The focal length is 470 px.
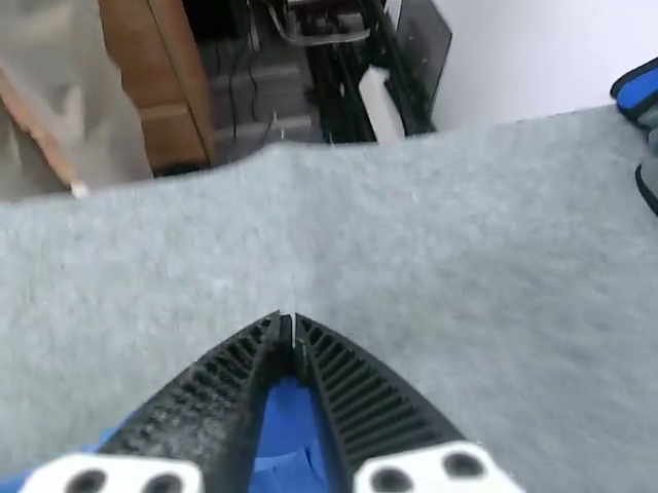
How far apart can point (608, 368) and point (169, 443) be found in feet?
0.959

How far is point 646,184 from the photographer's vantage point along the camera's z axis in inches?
12.93

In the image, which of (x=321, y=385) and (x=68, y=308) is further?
(x=68, y=308)

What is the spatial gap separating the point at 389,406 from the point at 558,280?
262mm

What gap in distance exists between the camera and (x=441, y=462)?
0.075 metres

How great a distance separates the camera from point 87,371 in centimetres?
32.6

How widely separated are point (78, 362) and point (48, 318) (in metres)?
0.045

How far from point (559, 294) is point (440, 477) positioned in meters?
0.271

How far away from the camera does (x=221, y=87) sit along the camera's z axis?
1398 mm

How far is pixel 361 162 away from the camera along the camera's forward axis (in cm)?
36.5

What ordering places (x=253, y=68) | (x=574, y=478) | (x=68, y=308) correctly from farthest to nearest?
(x=253, y=68), (x=68, y=308), (x=574, y=478)

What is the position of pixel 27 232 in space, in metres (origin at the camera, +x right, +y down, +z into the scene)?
(-0.241, -0.006, 0.381)

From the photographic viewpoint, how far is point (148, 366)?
12.66 inches

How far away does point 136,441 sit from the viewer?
0.268 ft

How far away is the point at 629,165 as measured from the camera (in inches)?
13.27

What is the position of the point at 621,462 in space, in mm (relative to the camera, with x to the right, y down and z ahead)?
(172, 128, 268)

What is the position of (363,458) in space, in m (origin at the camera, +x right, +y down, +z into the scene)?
(0.007, 0.038, 0.081)

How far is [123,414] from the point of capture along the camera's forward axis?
1.019 feet

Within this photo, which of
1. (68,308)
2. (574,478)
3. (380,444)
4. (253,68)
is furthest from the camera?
(253,68)

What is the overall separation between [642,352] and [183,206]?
332mm

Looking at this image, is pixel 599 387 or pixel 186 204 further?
pixel 186 204

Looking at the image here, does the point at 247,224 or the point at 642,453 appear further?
the point at 247,224

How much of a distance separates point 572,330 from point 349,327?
0.466ft
